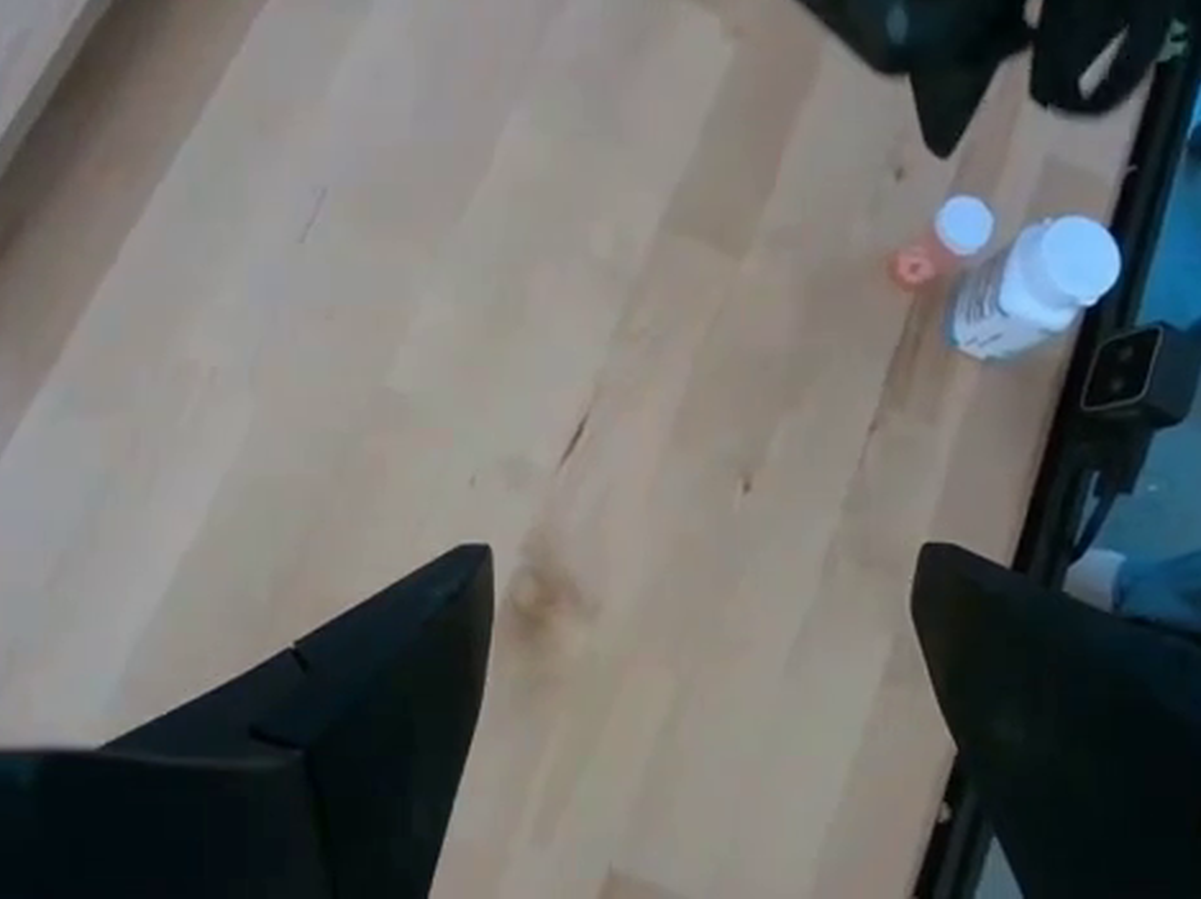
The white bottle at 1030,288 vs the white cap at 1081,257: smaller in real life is the white cap.
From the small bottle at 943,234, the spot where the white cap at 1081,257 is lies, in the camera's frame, 2 inches right, 1 inch down and 1 inch back.
